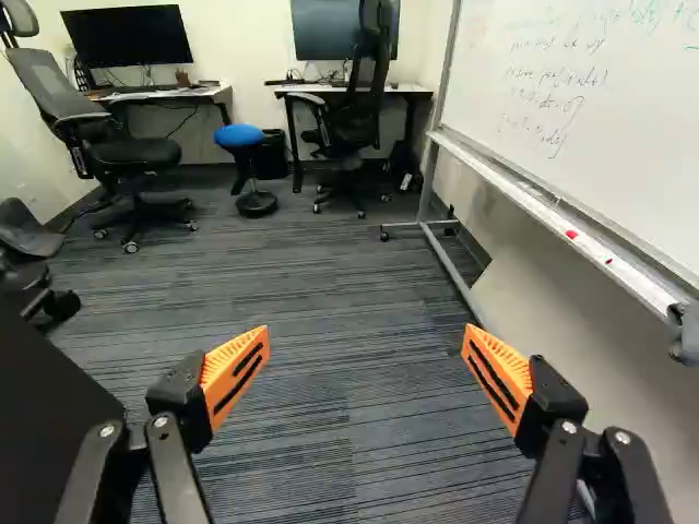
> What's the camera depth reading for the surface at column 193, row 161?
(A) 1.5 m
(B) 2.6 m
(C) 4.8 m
B
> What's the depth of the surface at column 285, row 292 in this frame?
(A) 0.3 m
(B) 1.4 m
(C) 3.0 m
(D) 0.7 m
B
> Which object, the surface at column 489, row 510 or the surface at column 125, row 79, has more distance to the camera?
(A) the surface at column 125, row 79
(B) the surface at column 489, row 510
A
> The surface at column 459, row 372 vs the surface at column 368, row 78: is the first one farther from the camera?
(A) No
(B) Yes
A
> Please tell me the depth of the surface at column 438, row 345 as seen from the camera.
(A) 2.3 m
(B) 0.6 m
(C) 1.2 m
C
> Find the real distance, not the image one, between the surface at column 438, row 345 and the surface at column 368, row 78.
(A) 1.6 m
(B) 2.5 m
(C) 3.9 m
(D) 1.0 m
A
